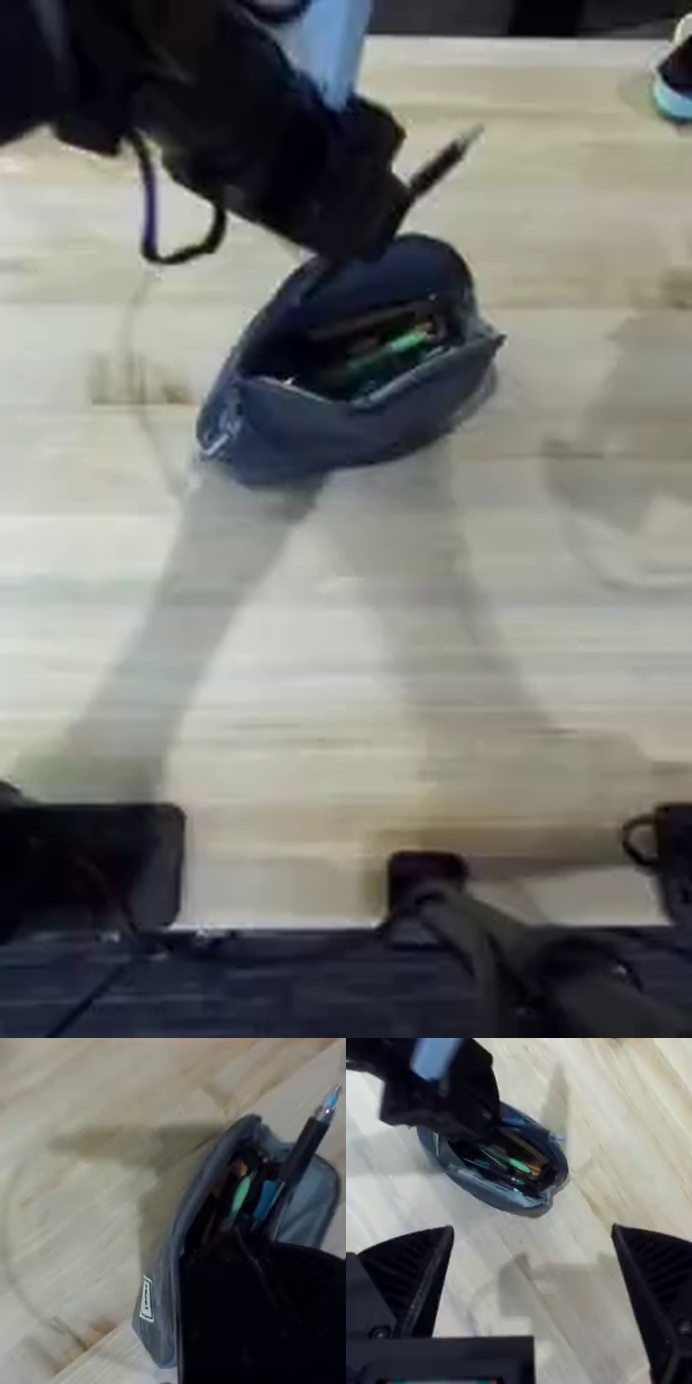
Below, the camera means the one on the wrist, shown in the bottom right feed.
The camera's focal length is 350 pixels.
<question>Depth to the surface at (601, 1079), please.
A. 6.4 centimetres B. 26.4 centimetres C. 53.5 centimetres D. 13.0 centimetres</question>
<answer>C. 53.5 centimetres</answer>
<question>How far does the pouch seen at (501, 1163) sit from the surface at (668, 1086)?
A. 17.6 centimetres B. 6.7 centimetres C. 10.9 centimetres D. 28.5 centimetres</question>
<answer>D. 28.5 centimetres</answer>
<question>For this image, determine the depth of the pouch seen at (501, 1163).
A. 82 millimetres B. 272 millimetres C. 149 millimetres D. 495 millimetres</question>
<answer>D. 495 millimetres</answer>
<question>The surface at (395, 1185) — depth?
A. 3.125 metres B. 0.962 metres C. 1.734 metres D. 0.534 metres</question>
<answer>D. 0.534 metres</answer>
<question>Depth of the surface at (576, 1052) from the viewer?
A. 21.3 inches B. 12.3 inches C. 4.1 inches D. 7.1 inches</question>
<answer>A. 21.3 inches</answer>
